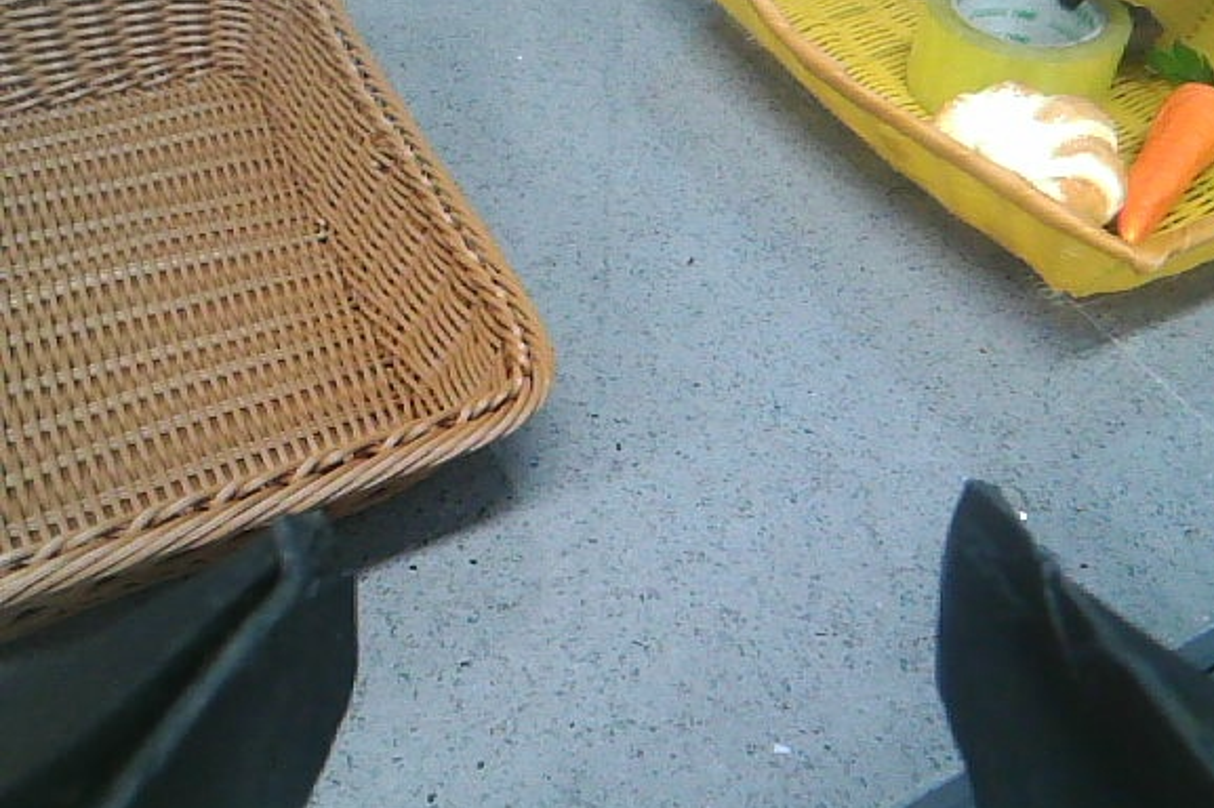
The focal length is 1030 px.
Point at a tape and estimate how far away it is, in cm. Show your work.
Location: (994, 26)
Edge pixels: (915, 39), (1131, 23)
Size in the image = √((1131 - 915)² + (39 - 23)²) = 217 px
Real size ≈ 11.2 cm
Depth = focal length × real size / size in the image = 1030 × 11.2 / 217 = 53.2 cm
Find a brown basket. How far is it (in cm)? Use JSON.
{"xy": [264, 318], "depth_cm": 40.1}
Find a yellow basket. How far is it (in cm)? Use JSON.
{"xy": [838, 34], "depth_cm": 62.3}
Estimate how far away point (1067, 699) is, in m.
0.084
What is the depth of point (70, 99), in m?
0.485
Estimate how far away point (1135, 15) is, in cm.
61.7
